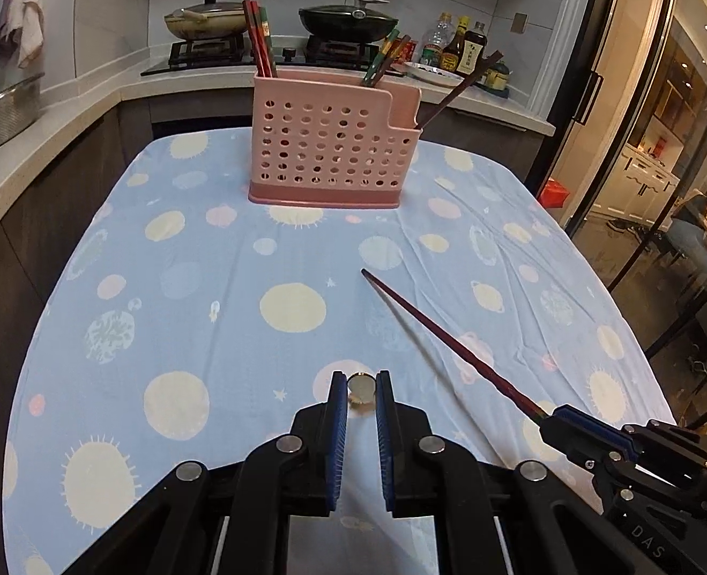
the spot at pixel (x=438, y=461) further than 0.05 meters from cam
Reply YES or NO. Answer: YES
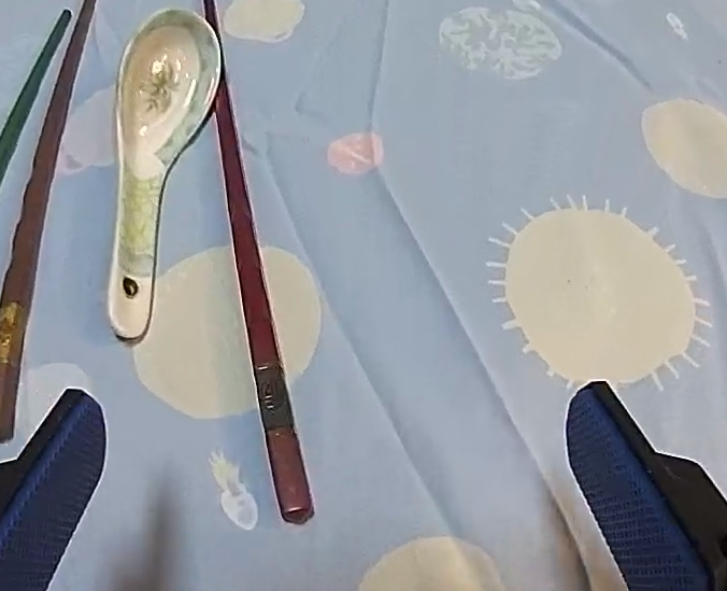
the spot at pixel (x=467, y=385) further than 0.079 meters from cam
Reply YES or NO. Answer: YES
